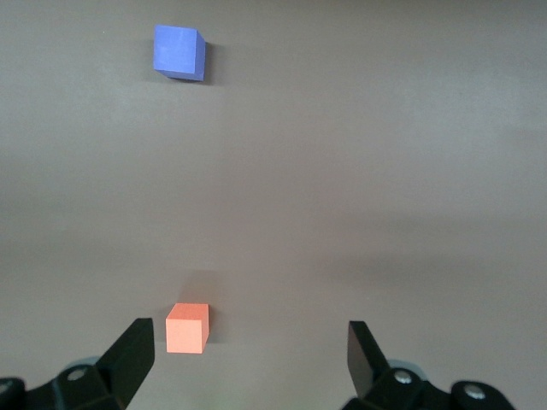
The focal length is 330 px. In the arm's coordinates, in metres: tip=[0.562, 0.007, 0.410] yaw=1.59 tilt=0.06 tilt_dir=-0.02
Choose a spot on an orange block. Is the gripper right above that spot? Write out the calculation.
Orange block: pixel (186, 322)
Spot straight below the gripper: (267, 199)
Error right in the image ~ -0.139 m
Error up in the image ~ -0.198 m
Image right, in the arm's axes = (cos(yaw), sin(yaw)) = (cos(1.59), sin(1.59)) = (-0.019, 1.000)
Image up, in the arm's axes = (-sin(yaw), cos(yaw)) = (-1.000, -0.019)
Move = error right * image right + error up * image up = -0.139 * (-0.019, 1.000) + (-0.198) * (-1.000, -0.019) = (0.201, -0.135) m
Goal = tip + move = (0.562, 0.007) + (0.201, -0.135) = (0.763, -0.128) m
Distance to move = sqrt(0.201**2 + (-0.135)**2) = 0.242 m
Lined up (within 0.02 m)? 0.242 >= 0.02, so no
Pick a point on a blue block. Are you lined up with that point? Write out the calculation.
Blue block: pixel (179, 46)
Spot straight below the gripper: (267, 199)
Error right in the image ~ -0.119 m
Error up in the image ~ 0.232 m
Image right, in the arm's axes = (cos(yaw), sin(yaw)) = (cos(1.59), sin(1.59)) = (-0.019, 1.000)
Image up, in the arm's axes = (-sin(yaw), cos(yaw)) = (-1.000, -0.019)
Move = error right * image right + error up * image up = -0.119 * (-0.019, 1.000) + 0.232 * (-1.000, -0.019) = (-0.230, -0.123) m
Goal = tip + move = (0.562, 0.007) + (-0.230, -0.123) = (0.332, -0.116) m
Distance to move = sqrt((-0.230)**2 + (-0.123)**2) = 0.261 m
Lined up (within 0.02 m)? 0.261 >= 0.02, so no
